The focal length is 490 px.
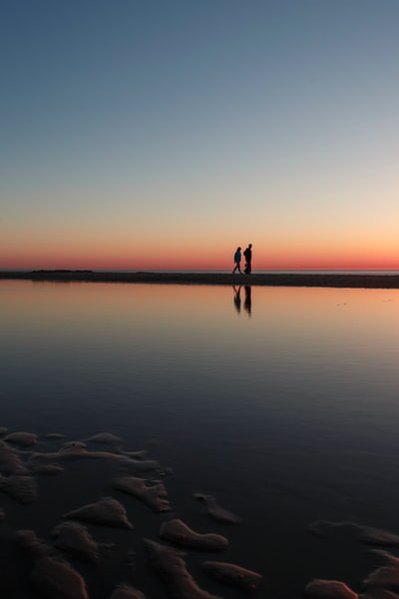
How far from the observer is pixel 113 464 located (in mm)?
5910

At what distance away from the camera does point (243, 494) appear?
5.21 meters

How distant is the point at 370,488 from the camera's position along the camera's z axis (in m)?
5.34

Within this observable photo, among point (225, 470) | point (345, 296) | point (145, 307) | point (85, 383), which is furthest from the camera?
point (345, 296)

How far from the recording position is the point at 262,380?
10.1m

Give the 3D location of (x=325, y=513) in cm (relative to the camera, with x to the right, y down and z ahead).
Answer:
(124, 210, 485)

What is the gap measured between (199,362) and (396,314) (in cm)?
1340

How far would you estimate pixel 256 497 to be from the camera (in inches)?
203

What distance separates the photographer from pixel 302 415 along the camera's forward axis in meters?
7.82

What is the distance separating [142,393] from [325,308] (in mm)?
17301

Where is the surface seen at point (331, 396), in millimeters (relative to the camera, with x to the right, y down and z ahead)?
(2399, 1765, 8961)

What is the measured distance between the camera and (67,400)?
858cm

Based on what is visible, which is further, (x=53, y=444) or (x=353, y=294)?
(x=353, y=294)

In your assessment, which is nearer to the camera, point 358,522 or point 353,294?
point 358,522

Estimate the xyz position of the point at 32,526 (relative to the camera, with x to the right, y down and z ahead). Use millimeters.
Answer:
(-1548, 2103, 4574)

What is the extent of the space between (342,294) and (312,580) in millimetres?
33734

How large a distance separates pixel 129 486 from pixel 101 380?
488cm

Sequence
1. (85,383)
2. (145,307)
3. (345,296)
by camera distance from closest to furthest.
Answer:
1. (85,383)
2. (145,307)
3. (345,296)

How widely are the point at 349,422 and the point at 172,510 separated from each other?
3.67m

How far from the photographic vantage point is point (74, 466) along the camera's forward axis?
5.88 meters

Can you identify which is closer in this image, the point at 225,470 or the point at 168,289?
the point at 225,470

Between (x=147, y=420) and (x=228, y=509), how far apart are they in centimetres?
287

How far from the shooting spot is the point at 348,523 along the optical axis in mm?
4664
